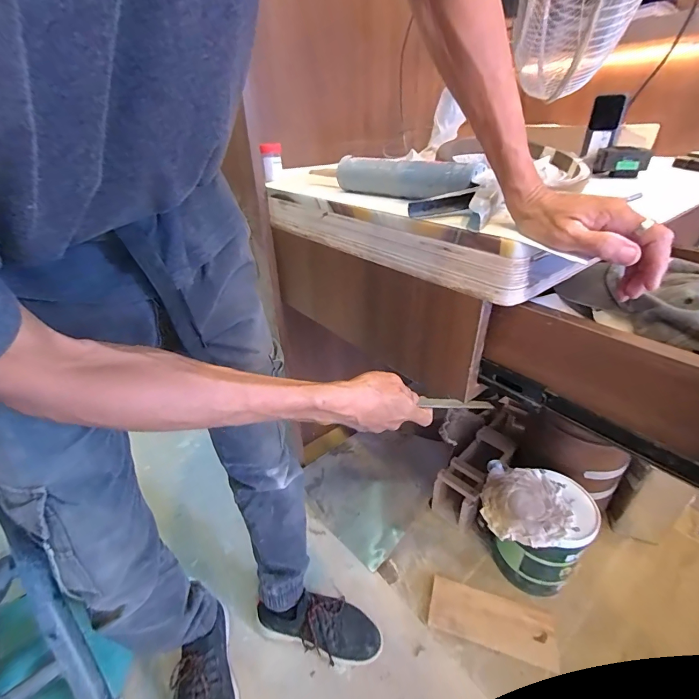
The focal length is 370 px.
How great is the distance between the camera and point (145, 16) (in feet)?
0.609

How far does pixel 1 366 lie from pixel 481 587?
944 millimetres

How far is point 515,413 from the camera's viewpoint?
1127 millimetres

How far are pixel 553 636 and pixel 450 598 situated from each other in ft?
0.651

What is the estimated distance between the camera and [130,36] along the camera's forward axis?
19.0 cm

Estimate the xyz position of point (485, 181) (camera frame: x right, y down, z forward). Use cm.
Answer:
(16.7, -20.6, 45.3)

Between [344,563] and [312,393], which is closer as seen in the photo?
[312,393]

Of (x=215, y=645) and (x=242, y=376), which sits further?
(x=215, y=645)

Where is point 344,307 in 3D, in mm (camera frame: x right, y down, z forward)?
(-8, -71, 623)

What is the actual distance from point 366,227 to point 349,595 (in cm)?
76.7

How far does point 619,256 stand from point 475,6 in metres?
0.243

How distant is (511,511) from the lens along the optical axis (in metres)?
0.739

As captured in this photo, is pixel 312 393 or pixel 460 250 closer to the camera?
pixel 312 393

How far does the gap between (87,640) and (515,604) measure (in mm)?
768

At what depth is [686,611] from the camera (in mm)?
768

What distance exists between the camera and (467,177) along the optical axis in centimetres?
46.9

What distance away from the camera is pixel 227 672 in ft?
2.185

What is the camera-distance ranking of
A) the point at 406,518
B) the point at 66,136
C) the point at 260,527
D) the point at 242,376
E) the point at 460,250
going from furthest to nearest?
1. the point at 406,518
2. the point at 260,527
3. the point at 460,250
4. the point at 242,376
5. the point at 66,136

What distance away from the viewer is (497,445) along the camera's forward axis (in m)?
1.019

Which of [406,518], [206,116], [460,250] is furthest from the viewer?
[406,518]

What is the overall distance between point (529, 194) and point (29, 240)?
0.397 metres

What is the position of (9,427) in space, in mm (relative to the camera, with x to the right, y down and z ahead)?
(-329, 75, 357)

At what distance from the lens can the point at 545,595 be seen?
2.522 ft
